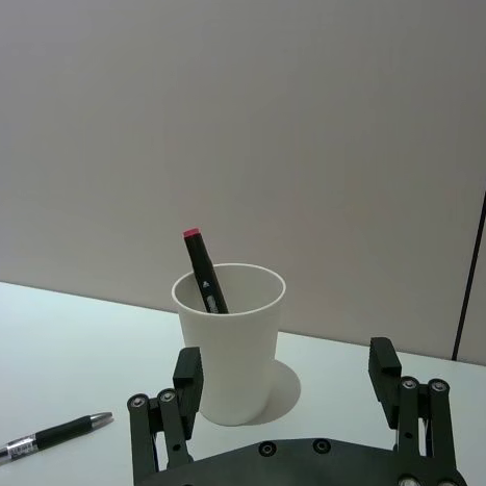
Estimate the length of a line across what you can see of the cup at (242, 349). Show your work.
Real size ≈ 12.7 cm
Endpoints: (222, 264), (258, 413)
Size in pixels = √((258 - 222)² + (413 - 264)²) = 153 px
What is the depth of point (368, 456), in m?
0.105
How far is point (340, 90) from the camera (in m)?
0.352
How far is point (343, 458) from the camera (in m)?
0.105
